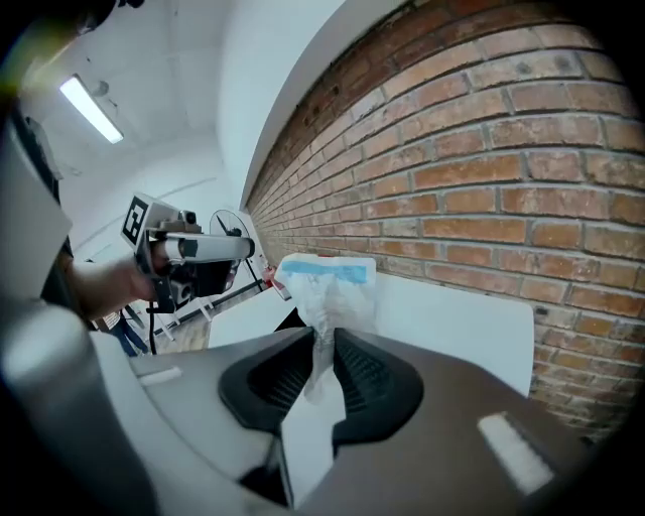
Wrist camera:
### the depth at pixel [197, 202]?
204.5 cm from the camera.

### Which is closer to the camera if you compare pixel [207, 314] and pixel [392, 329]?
The nearer one is pixel [392, 329].

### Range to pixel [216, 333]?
42.5 cm or so.

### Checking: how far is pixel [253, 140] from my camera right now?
I'd say 64.4 cm.

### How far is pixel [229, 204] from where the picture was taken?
I'd estimate 235.0 cm.

